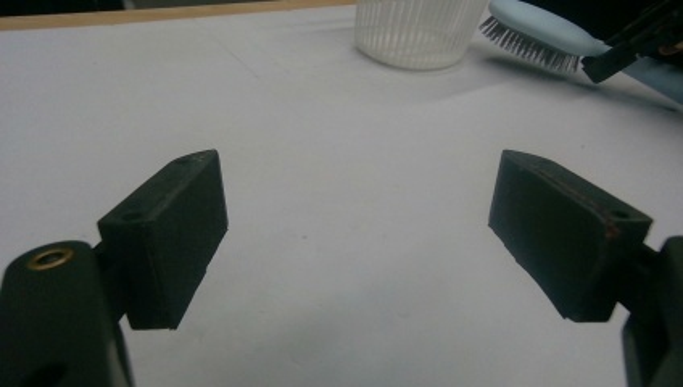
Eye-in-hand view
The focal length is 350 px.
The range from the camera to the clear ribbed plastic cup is 328 mm.
